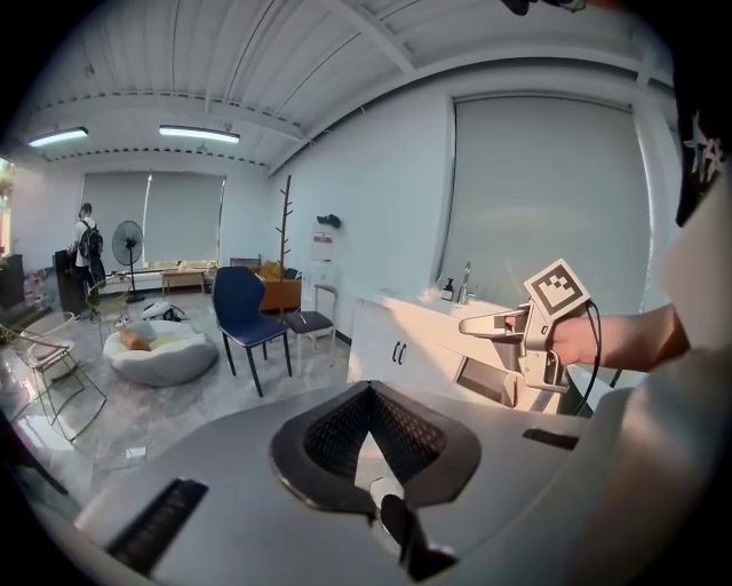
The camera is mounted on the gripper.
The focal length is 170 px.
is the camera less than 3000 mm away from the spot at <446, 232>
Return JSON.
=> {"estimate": true}
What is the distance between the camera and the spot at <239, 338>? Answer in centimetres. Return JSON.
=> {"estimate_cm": 96.5}
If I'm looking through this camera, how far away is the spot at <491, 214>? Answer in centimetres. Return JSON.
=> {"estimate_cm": 99.3}
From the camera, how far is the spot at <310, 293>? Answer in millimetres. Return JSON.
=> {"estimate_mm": 1853}
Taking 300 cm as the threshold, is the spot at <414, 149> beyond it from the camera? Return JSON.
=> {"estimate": false}
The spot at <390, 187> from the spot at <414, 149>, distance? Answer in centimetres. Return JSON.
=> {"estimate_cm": 39.0}
